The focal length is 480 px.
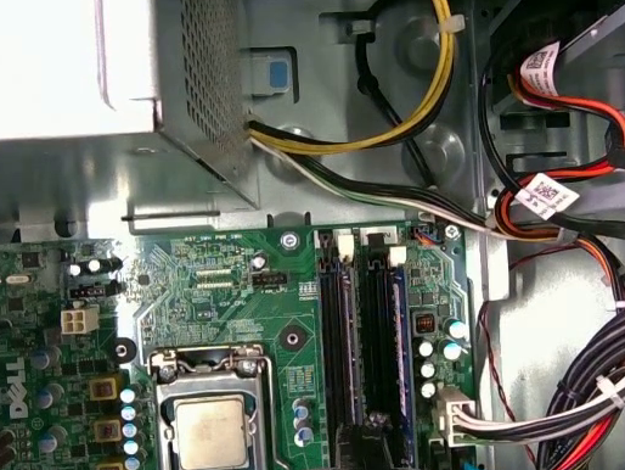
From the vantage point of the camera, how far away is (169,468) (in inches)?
8.08

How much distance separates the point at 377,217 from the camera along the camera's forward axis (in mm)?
223

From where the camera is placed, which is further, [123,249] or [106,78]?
[123,249]

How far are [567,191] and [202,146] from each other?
0.102 m

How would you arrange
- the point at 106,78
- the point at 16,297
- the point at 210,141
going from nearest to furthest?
the point at 106,78 < the point at 210,141 < the point at 16,297

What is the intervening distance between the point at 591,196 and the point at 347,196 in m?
0.098

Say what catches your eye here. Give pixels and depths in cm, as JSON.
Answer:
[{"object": "processor", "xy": [212, 434], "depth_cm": 20.6}]

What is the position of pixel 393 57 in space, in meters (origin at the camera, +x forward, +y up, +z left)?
(0.229, 0.083, -0.038)

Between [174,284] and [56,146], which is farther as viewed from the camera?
[174,284]

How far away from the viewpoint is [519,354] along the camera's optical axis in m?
0.230

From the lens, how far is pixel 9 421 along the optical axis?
0.211 meters

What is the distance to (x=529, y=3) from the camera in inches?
7.20

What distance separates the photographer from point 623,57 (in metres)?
0.156

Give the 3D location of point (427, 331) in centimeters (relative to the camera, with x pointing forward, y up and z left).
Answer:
(20.7, -4.2, -5.0)

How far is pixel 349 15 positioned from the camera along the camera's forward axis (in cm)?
22.9

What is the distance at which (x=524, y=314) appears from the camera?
231 mm

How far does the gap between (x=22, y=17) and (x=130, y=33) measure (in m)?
0.016

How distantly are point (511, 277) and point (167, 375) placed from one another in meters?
0.167
